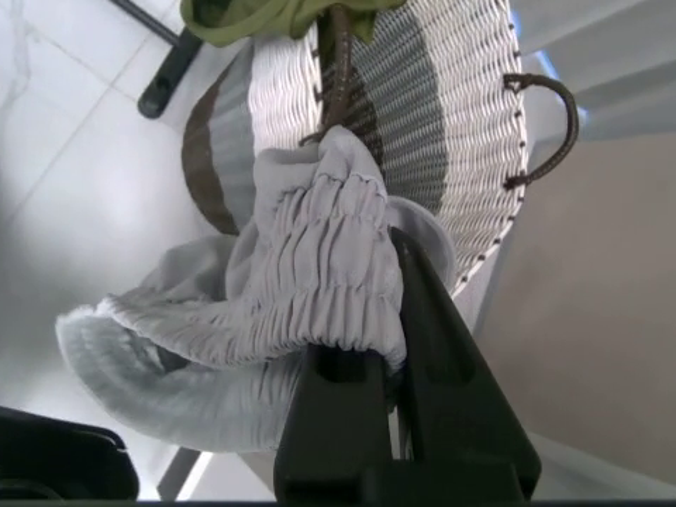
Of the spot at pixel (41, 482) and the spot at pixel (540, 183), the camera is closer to the spot at pixel (41, 482).
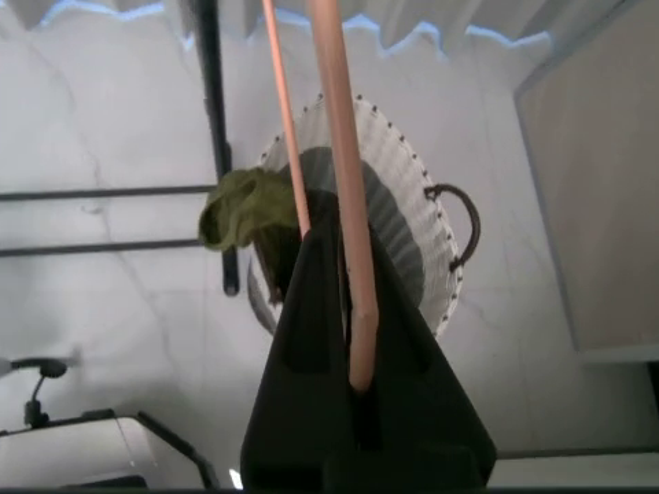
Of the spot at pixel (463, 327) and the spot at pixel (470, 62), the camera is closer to the spot at pixel (463, 327).
